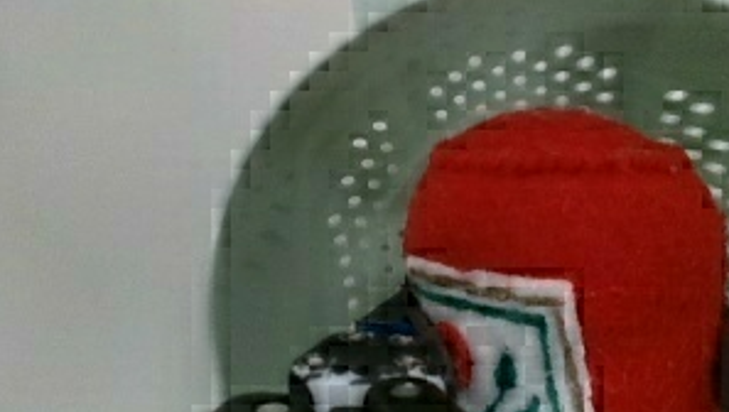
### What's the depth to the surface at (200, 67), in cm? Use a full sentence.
The distance from the camera to the surface at (200, 67) is 22.4 cm.

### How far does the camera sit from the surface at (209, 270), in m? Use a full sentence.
The surface at (209, 270) is at a depth of 0.222 m.

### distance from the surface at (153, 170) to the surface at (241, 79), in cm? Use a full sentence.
A straight line from the surface at (153, 170) to the surface at (241, 79) would be 3.7 cm long.

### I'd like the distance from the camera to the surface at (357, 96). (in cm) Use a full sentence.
In this image, the depth of the surface at (357, 96) is roughly 22.5 cm.

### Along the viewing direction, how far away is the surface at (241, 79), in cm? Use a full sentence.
The surface at (241, 79) is at a depth of 22.4 cm.

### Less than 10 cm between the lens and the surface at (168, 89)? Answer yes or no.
No.

